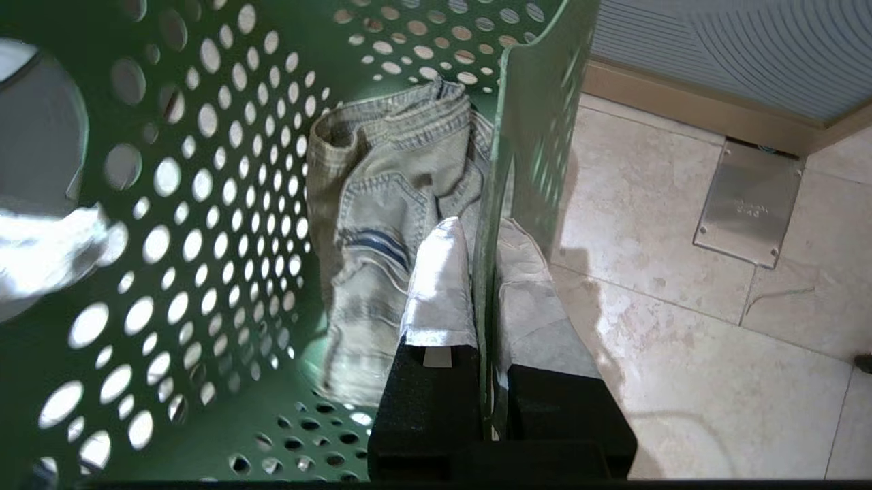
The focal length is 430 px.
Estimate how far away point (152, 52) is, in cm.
19.6
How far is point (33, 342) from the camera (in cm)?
16.9
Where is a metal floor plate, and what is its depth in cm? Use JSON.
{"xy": [749, 203], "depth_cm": 62.3}
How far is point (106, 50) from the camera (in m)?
0.180
